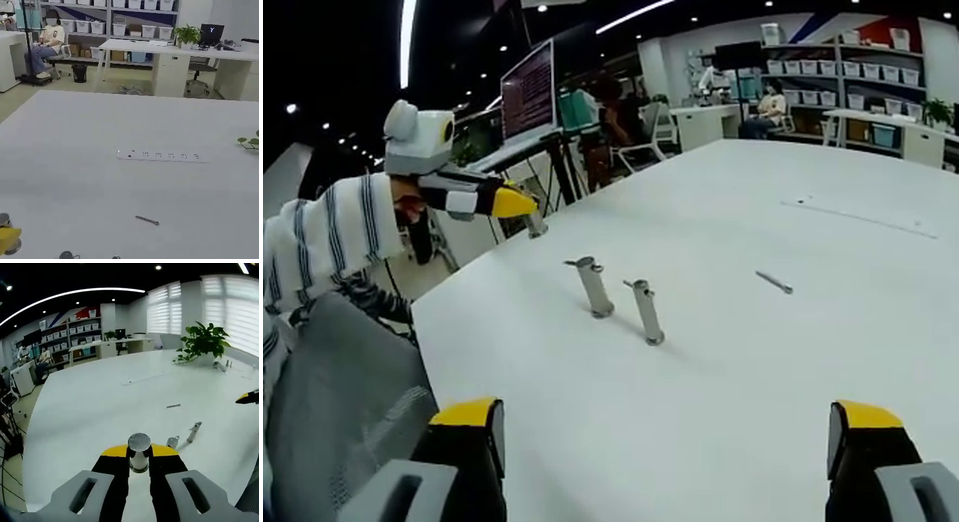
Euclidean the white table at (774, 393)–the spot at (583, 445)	14.8 cm
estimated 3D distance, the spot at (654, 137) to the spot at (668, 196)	193.6 cm
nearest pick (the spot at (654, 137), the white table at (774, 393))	the white table at (774, 393)
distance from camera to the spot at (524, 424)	21.9 cm
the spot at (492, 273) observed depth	49.4 cm
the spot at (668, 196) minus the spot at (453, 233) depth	-129.9 cm
